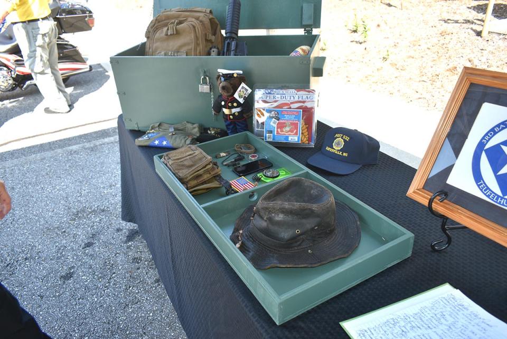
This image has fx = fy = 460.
Q1. Would you say the flag package is behind the black leather bush hat, depth-wise, from the camera's view? Return a boolean.
A1. true

Q2. Is the tan backpack at less than 14 ft from the camera? Return a boolean.
A2. true

Q3. camera to the teddy bear in marine uniform longer than camera to the black s-hook stand? Return a boolean.
A3. true

Q4. distance camera the spot at pixel column 291, row 249
Roughly is fine.
A4. 4 ft

Q5. So how far away from us is the navy blue baseball cap in this picture? Roughly is fine.
A5. 5 ft

Q6. What's nearer the camera in this picture, the spot at pixel column 149, row 79 or the spot at pixel column 3, row 260?
A6. the spot at pixel column 149, row 79

Q7. Compute the depth of the spot at pixel column 503, row 262 in camera coordinates. Roughly is fine.
A7. 4 ft

